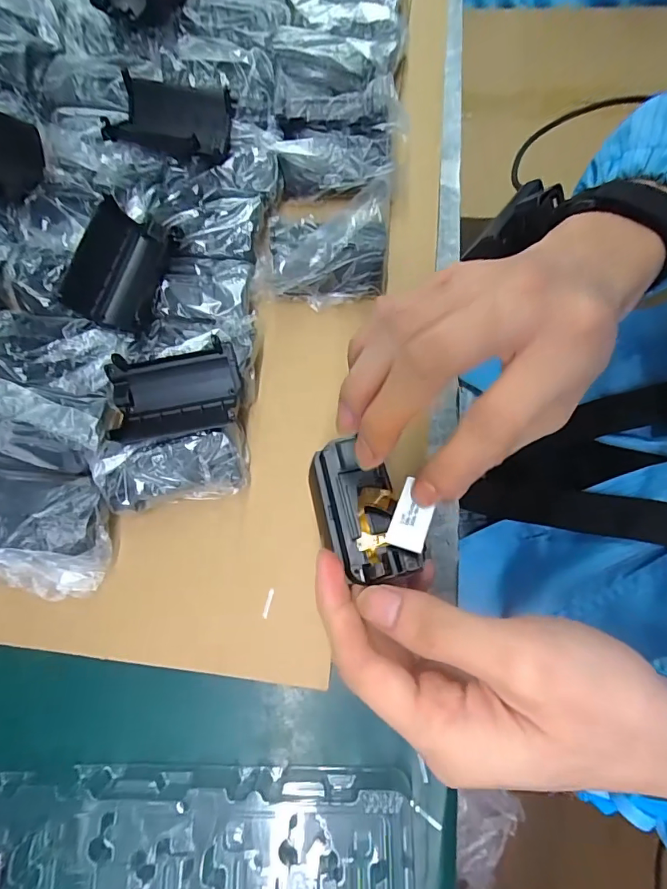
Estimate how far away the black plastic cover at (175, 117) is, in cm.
28.5
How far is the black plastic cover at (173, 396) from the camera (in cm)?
25.1
